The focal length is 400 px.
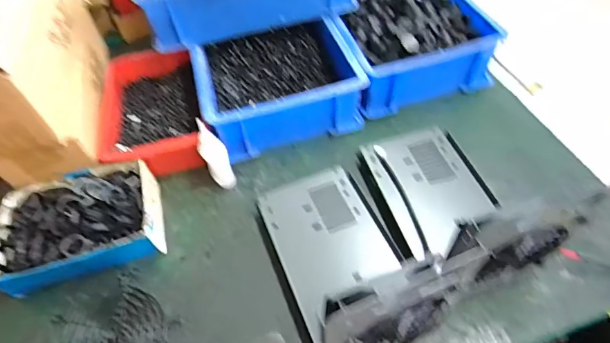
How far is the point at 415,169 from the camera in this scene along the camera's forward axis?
484 mm

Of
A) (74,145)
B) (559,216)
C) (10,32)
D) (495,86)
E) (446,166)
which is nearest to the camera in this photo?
(559,216)

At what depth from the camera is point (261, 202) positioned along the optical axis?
465 millimetres

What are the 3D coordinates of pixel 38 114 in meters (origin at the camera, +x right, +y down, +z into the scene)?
(-0.264, -0.057, 0.391)

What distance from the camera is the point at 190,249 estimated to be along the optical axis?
1.479 feet

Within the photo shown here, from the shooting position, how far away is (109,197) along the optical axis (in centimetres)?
44.2

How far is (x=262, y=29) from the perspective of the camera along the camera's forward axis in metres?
0.561

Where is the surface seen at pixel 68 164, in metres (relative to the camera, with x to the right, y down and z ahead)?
(-0.268, -0.009, 0.450)

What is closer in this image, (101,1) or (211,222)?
(211,222)

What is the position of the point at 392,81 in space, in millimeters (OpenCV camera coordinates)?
(112, -115, 510)

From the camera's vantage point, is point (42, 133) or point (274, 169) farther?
point (274, 169)

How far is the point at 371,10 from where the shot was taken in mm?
570

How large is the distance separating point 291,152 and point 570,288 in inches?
13.08

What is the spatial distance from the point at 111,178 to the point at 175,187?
0.248 ft

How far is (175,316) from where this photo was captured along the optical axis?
1.329ft

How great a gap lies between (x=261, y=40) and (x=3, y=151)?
351 millimetres

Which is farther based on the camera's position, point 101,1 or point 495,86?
point 101,1

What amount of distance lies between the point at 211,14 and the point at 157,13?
0.069m

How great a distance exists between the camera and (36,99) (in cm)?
38.8

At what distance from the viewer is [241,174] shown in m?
0.508

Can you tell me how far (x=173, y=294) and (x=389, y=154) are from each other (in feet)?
0.962

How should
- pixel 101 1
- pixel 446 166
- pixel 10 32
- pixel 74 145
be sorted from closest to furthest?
pixel 10 32 < pixel 74 145 < pixel 446 166 < pixel 101 1

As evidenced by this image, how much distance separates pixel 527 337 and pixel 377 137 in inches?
10.46
